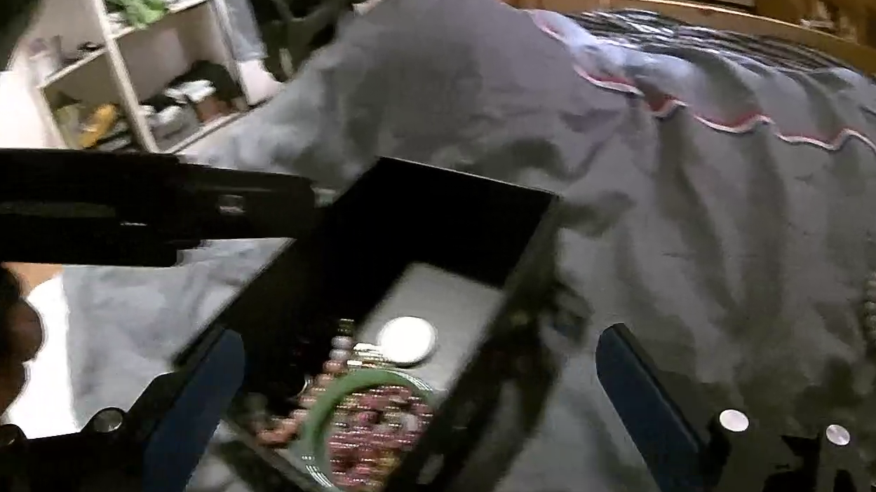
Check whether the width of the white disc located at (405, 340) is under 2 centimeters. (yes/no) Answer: No.
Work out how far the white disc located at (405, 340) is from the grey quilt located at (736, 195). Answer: 23.4 centimeters.
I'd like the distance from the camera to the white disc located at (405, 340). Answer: 23.1 centimeters.
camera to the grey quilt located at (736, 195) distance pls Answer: 23.6 centimeters.
